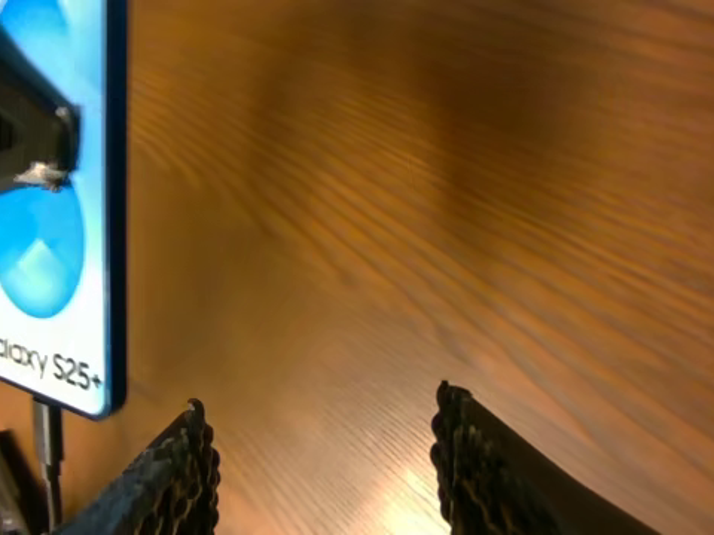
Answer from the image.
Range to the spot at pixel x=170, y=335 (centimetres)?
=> Approximately 42.5 centimetres.
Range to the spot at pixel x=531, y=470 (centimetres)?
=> Approximately 6.7 centimetres.
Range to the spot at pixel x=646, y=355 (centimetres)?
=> Approximately 24.8 centimetres.
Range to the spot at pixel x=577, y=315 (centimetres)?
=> Approximately 26.5 centimetres.
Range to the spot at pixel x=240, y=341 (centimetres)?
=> Approximately 38.1 centimetres.
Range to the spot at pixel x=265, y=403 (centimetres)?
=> Approximately 36.0 centimetres.
